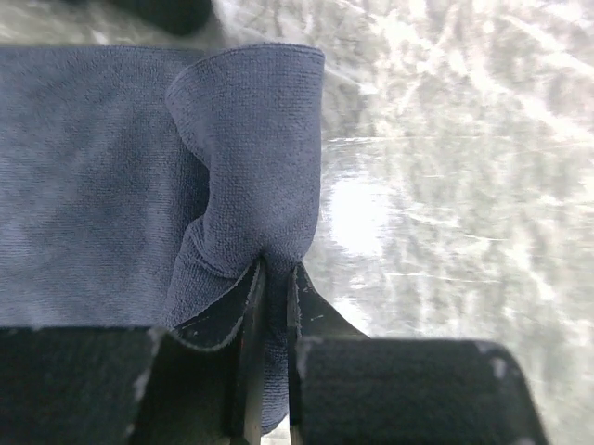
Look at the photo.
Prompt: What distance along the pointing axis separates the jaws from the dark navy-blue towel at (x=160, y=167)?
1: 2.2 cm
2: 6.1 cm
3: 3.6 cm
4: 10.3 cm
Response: 3: 3.6 cm

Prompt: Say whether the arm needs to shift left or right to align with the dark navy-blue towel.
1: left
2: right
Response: 1: left

